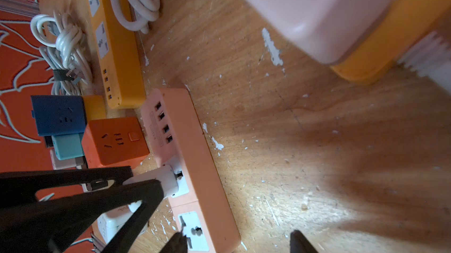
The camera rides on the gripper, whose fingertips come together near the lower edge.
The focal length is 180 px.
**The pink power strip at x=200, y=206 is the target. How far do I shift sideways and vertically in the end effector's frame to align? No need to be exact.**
You'd move 0.03 meters left and 0.03 meters down.

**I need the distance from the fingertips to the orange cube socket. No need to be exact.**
0.22 meters.

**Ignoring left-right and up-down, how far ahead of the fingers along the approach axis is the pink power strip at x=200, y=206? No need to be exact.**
Around 0.05 meters forward.

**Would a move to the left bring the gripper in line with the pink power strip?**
Yep

